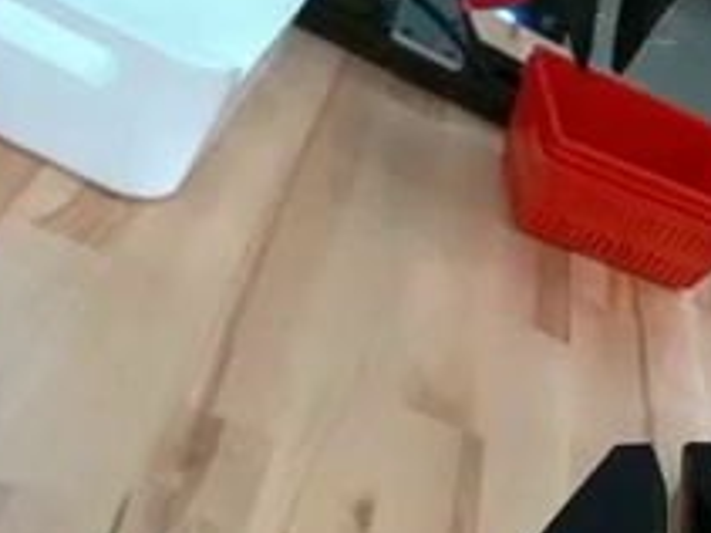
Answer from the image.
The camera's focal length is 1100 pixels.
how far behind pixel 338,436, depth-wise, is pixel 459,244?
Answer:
Around 14.5 cm
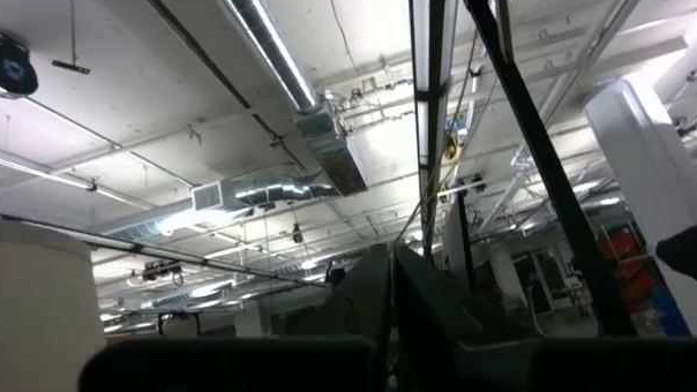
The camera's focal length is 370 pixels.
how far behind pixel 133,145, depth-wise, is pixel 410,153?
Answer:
Around 67.7 cm
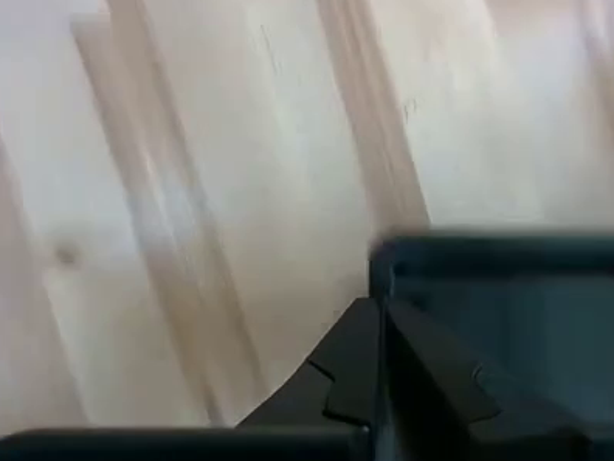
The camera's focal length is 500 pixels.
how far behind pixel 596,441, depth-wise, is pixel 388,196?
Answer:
Around 16.2 cm
